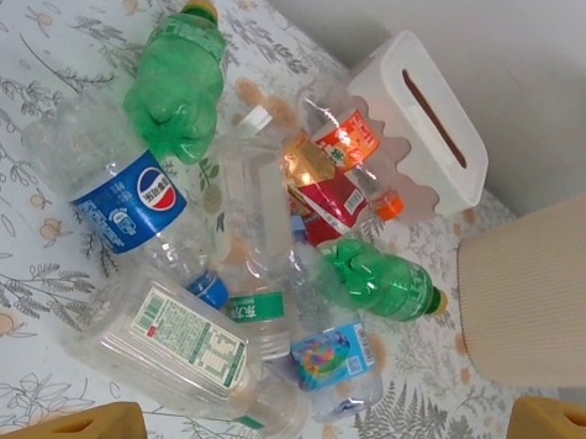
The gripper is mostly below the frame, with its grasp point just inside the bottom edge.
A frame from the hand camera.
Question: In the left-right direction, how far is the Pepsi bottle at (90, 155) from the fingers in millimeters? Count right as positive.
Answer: -129

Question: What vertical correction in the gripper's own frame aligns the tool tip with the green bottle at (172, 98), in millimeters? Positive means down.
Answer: -23

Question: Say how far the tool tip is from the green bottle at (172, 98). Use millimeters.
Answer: 268

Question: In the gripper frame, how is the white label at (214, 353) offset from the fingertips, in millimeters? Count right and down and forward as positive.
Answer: (-64, 110, 161)

